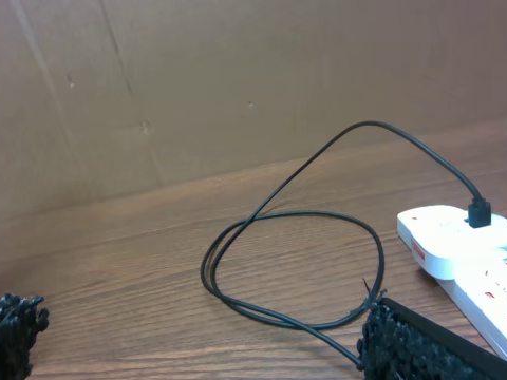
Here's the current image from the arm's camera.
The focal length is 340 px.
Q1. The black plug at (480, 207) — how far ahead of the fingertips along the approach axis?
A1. In the gripper's forward direction, the gap from the tips to the black plug at (480, 207) measures 16.2 centimeters.

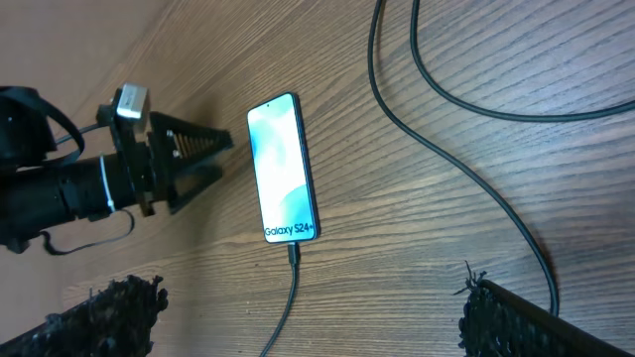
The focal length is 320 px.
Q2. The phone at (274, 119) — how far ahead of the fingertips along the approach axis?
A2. In the gripper's forward direction, the gap from the tips to the phone at (274, 119) measures 28.1 centimeters.

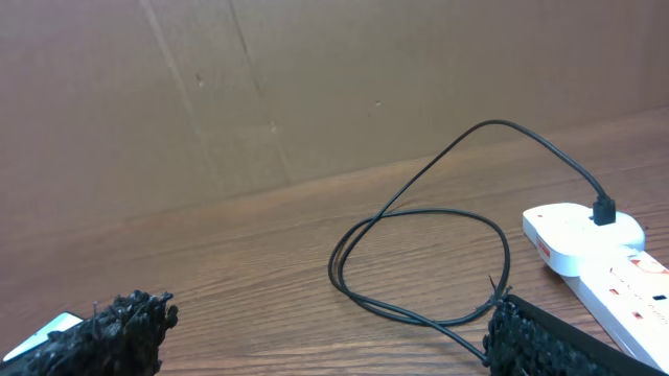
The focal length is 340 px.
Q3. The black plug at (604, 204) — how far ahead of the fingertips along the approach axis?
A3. In the gripper's forward direction, the gap from the tips to the black plug at (604, 204) measures 16.2 centimeters.

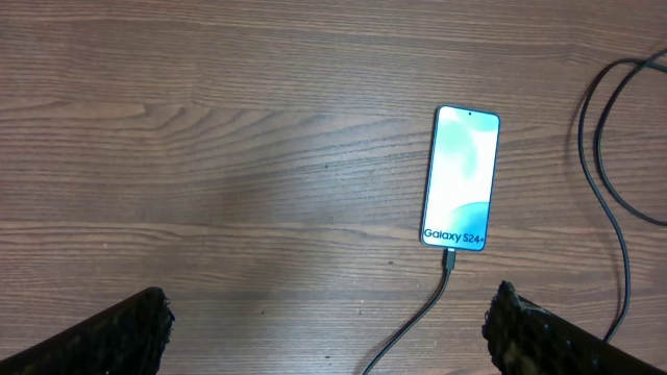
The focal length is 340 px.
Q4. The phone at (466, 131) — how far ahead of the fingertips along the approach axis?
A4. In the gripper's forward direction, the gap from the tips to the phone at (466, 131) measures 30.2 centimeters.

